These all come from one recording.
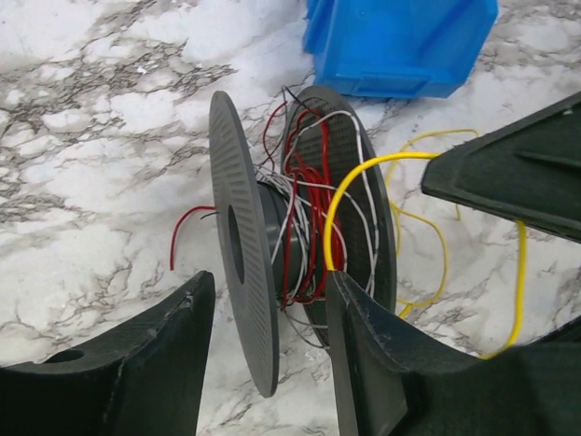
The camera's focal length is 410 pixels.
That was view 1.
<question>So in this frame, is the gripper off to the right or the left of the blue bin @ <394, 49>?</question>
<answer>left</answer>
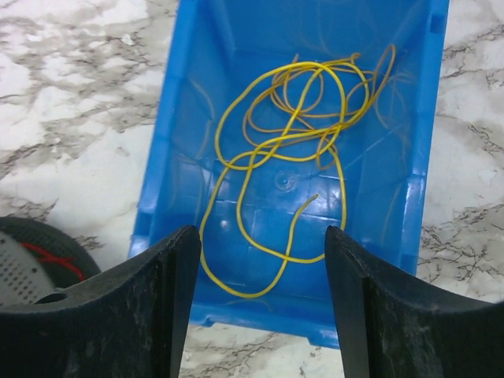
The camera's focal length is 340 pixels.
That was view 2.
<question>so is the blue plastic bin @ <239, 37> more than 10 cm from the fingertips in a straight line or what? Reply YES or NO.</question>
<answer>YES</answer>
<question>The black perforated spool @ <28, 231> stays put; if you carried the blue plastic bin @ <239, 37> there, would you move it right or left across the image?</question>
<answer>left</answer>
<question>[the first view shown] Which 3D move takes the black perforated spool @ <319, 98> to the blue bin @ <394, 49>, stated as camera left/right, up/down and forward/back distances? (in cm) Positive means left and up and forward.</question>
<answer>-9.9, 12.1, 19.9</answer>
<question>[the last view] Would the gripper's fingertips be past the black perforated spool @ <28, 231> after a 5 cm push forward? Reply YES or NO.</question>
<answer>NO</answer>
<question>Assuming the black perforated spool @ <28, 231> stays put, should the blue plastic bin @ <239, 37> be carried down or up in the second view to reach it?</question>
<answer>down</answer>
